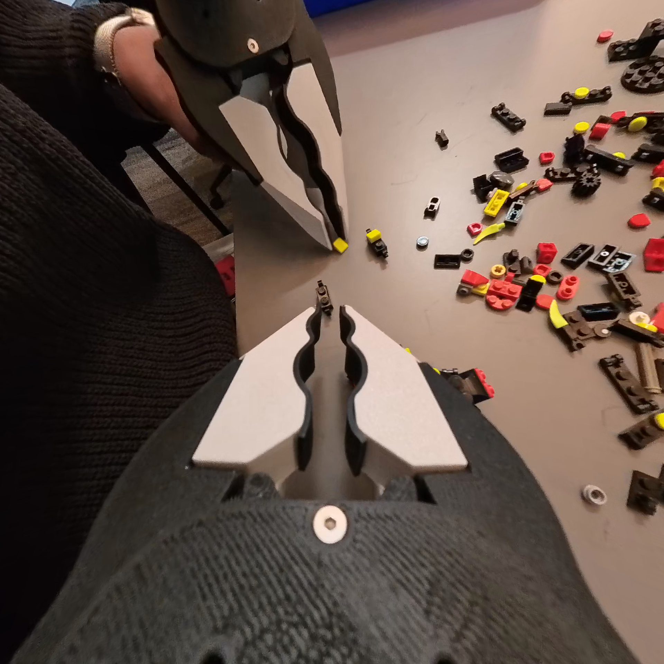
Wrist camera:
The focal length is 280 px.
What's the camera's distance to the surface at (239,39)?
14.4 centimetres.

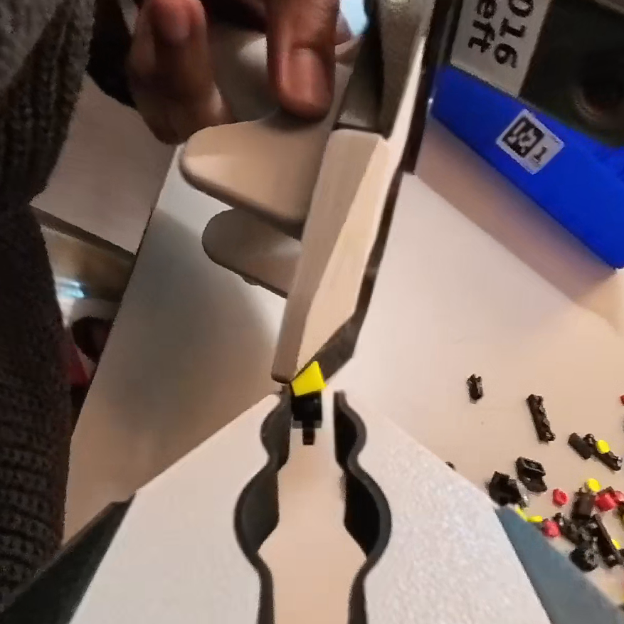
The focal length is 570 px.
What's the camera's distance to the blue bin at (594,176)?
45.7 centimetres.

